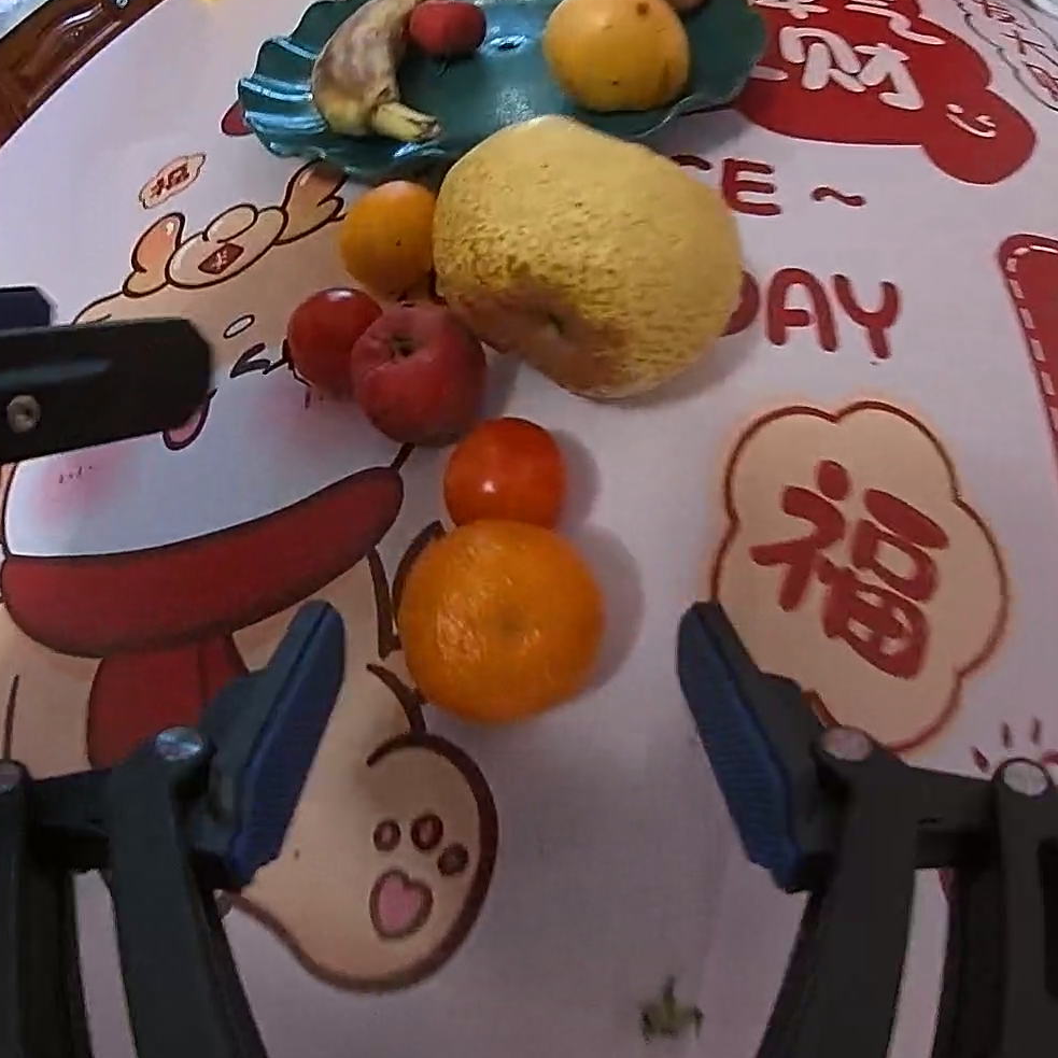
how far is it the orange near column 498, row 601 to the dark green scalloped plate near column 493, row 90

Around 22.2cm, point to point.

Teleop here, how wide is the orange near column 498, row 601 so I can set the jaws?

Looks like 3.9cm.

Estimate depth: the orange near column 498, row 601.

Somewhere near 11.5cm.

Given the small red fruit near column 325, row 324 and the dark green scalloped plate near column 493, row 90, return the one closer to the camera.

The small red fruit is in front.

